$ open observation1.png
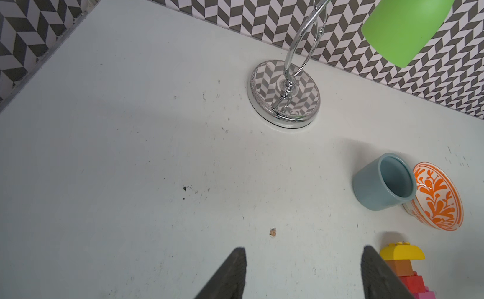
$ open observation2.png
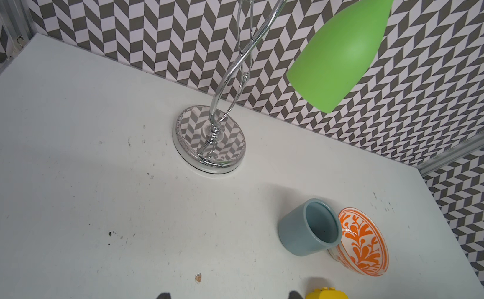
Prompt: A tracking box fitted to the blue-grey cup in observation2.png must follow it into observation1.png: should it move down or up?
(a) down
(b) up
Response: (b)

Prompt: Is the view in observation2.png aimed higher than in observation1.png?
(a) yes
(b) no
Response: (a)

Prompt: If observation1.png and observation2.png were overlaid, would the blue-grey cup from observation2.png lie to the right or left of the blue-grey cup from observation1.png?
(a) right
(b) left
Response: (b)

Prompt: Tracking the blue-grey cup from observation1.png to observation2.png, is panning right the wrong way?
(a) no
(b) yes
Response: (b)

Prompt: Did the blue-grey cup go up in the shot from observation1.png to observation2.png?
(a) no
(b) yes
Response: (a)

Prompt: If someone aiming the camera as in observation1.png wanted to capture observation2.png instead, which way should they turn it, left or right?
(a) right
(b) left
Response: (a)

